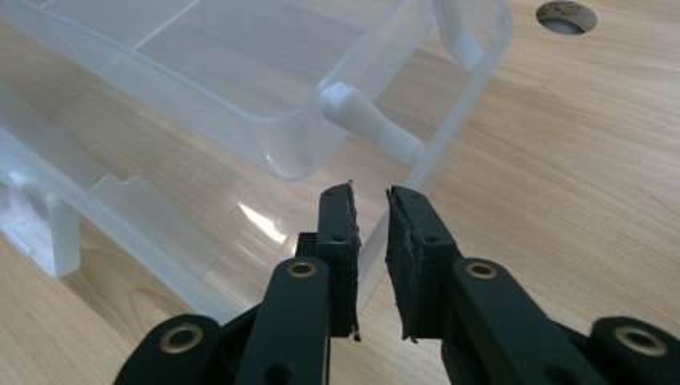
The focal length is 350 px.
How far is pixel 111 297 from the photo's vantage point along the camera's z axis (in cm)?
21.1

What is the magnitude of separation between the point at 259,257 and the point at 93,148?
0.571 ft

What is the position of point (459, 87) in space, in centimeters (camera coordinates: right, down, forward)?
(9.7, -8.4, 28.0)

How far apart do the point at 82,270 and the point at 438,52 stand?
1.033 feet

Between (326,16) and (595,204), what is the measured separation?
274 millimetres

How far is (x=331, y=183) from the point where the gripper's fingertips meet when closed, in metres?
0.130

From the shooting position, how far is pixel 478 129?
256 millimetres

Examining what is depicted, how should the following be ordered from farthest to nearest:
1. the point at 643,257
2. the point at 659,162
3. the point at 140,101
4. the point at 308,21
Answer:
the point at 308,21
the point at 140,101
the point at 659,162
the point at 643,257

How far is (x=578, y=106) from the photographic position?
0.259 meters

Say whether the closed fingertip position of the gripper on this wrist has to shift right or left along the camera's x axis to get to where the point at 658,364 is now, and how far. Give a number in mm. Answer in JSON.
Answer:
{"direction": "right", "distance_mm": 36}

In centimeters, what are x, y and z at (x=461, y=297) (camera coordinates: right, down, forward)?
(2.3, 2.0, 6.6)

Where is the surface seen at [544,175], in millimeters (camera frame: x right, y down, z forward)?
(137, -11, 232)

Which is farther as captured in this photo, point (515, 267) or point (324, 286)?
point (515, 267)

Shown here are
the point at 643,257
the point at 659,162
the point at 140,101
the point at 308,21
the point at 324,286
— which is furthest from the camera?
the point at 308,21

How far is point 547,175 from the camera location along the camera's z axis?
0.232 meters

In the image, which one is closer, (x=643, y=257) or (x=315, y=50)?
(x=643, y=257)

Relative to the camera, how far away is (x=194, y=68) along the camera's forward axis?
0.311 m

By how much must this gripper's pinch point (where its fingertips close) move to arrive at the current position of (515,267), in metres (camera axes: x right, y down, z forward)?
(0.094, 0.037, 0.090)

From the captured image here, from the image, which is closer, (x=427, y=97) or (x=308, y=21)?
(x=427, y=97)

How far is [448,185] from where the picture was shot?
23.4cm

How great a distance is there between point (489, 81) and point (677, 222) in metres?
0.153

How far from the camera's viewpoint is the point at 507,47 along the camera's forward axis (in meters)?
0.297

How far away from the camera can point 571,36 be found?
300 millimetres

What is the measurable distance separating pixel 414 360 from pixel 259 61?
26.4cm

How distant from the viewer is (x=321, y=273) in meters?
0.071

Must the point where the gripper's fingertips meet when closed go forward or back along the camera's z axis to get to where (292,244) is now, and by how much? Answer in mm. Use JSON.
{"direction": "forward", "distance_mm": 108}

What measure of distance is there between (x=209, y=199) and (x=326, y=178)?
0.083m
